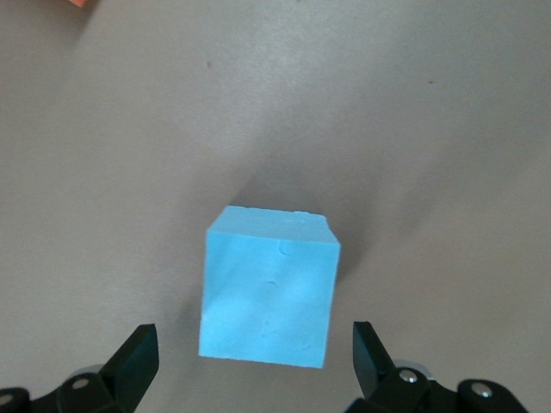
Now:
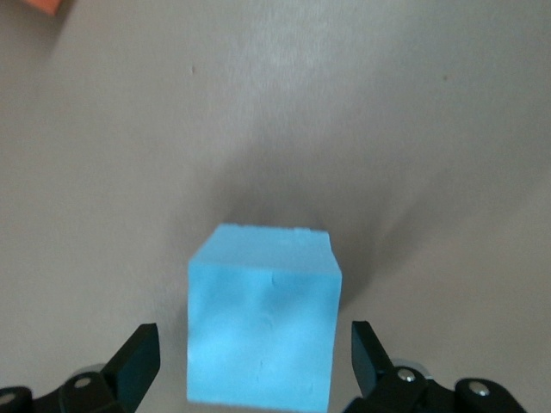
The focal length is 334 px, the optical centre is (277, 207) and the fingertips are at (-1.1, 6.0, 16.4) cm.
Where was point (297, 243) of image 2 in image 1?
[298, 221]
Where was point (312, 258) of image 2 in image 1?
[312, 232]
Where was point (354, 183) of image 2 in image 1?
[349, 172]
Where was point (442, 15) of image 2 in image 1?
[430, 26]
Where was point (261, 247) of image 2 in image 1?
[266, 224]
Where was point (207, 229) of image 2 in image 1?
[215, 209]
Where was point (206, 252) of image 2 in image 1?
[219, 226]
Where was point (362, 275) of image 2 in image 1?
[354, 255]
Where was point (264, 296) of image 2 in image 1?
[270, 263]
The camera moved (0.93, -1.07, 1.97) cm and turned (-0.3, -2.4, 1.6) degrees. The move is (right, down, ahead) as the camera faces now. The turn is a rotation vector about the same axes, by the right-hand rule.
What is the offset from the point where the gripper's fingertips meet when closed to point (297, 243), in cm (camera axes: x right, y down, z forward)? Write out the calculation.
In image 1: (298, 221)
Lens distortion: small
With the camera's turn undone = (298, 221) rotated by (0.3, 2.4, -1.6) degrees = (312, 219)
Parallax in y = 219 − 243 = -24 px
Pixels from centre = 219 − 207 = 12 px
Depth = (focal length × move down − pixels from centre × move ahead) ÷ parallax = (334 × (-1.07) − 12 × 1.97) ÷ (-24) = (-357.38 − 23.64) ÷ (-24) = -381.02 ÷ (-24) = 15.9 cm
Right of the camera = (x − centre x) × depth ÷ focal length = (297 − 277) × 15.9 ÷ 334 = 1.0 cm
Down from the camera = (y − centre y) × depth ÷ focal length = (243 − 207) × 15.9 ÷ 334 = 1.7 cm
Offset = (right, down, depth) − fingertips = (1.0, 1.7, 15.9) − (-1.1, 6.0, 16.4) = (2.1, -4.3, -0.5) cm
Is that point where the fingertips would close? no
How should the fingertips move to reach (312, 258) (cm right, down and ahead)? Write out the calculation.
In image 1: (312, 232)
Lens distortion: small
With the camera's turn undone = (312, 232) rotated by (0.3, 2.4, -1.6) degrees = (327, 229)
Parallax in y = 229 − 258 = -29 px
Pixels from centre = 229 − 207 = 22 px
Depth = (focal length × move down − pixels from centre × move ahead) ÷ parallax = (334 × (-1.07) − 22 × 1.97) ÷ (-29) = (-357.38 − 43.34) ÷ (-29) = -400.72 ÷ (-29) = 13.8 cm
Right of the camera = (x − centre x) × depth ÷ focal length = (312 − 277) × 13.8 ÷ 334 = 1.4 cm
Down from the camera = (y − centre y) × depth ÷ focal length = (258 − 207) × 13.8 ÷ 334 = 2.1 cm
Offset = (right, down, depth) − fingertips = (1.4, 2.1, 13.8) − (-1.1, 6.0, 16.4) = (2.5, -3.9, -2.6) cm
Is that point where the fingertips would close? no
